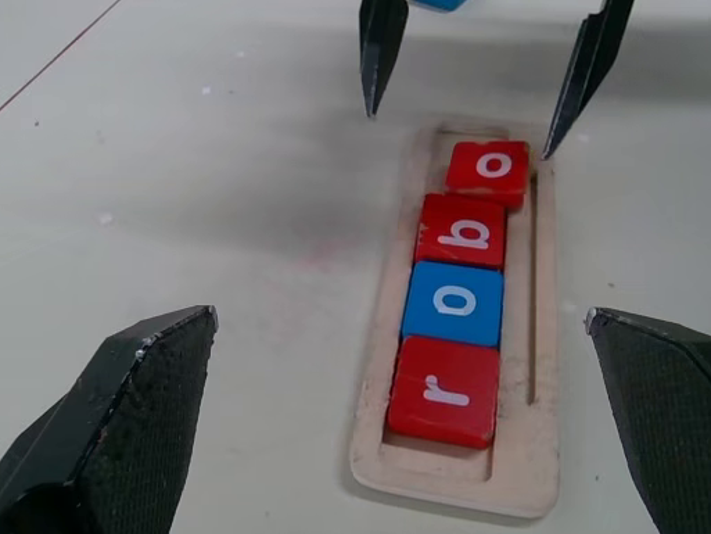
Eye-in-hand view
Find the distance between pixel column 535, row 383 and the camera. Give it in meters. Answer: Estimated at 0.166 meters.
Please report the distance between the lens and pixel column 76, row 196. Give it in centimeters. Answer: I'd estimate 22.2 centimeters.
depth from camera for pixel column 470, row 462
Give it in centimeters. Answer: It's roughly 15.3 centimeters from the lens.
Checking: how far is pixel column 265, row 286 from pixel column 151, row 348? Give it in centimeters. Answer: I get 12.1 centimeters.
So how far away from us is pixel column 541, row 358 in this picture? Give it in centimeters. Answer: The camera is 17.1 centimeters from pixel column 541, row 358.
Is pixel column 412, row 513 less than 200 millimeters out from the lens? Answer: yep
